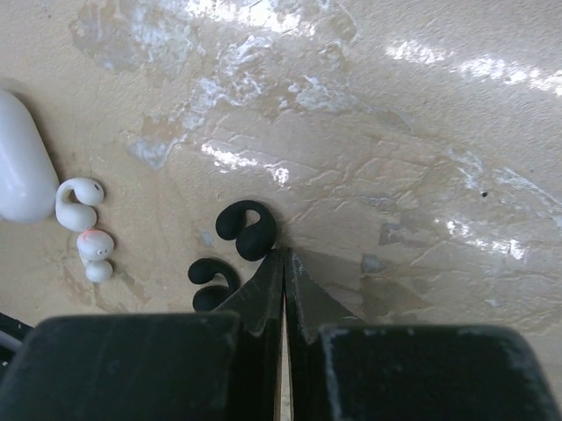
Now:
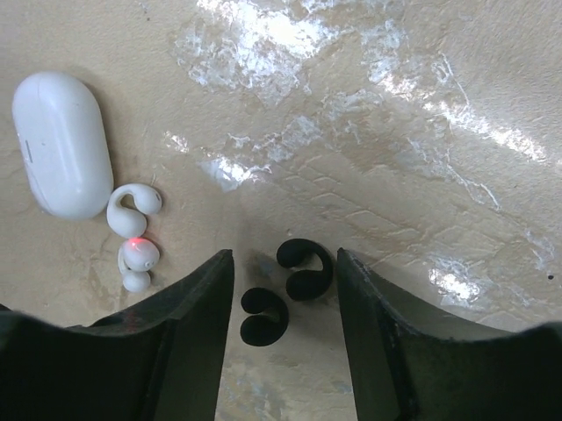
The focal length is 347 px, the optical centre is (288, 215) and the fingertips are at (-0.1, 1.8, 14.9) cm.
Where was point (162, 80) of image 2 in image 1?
[76, 73]
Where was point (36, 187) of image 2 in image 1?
out of view
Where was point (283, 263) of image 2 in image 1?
[220, 231]
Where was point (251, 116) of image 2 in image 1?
[159, 89]
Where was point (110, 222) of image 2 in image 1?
[59, 219]
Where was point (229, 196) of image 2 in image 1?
[160, 173]
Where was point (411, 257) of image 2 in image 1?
[338, 200]
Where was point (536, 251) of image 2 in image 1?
[463, 168]
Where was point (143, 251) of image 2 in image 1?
[93, 240]
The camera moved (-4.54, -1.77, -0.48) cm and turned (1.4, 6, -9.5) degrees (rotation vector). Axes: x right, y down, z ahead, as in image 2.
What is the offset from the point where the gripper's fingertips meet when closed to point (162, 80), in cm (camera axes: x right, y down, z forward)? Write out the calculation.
Same point in image 1: (76, 73)
Lens distortion: small
Corrected for the turn = (76, 73) rotated by (-1.4, -6, 9.5) degrees = (54, 35)
Disparity in x = 54 - 162 = -108 px
Pixels from centre = 54 - 288 = -234 px
Depth = (focal length * move right - pixels from centre * move ahead) / disparity = (347 * (-4.54) - (-234) * (-0.48)) / (-108) = (-1575.38 - 112.32) / (-108) = -1687.7 / (-108) = 15.6 cm
Right of the camera = (x - centre x) * depth / focal length = (162 - 288) * 15.6 / 347 = -5.7 cm
Down from the camera = (y - centre y) * depth / focal length = (80 - 215) * 15.6 / 347 = -6.1 cm
From the fingertips = (right, down, depth) - fingertips = (-5.7, -6.1, 15.6) - (-0.1, 1.8, 14.9) = (-5.6, -7.9, 0.7) cm
Between the fingers? no
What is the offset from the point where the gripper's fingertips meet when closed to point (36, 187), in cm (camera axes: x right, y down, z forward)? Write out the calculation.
Same point in image 1: out of view, so can't triangulate
Depth: about 15.5 cm
Right of the camera: about -11.4 cm
Down from the camera: about -1.3 cm
From the fingertips = (right, down, depth) - fingertips = (-11.4, -1.3, 15.5) - (-0.1, 1.8, 14.9) = (-11.3, -3.1, 0.6) cm
Between the fingers? no
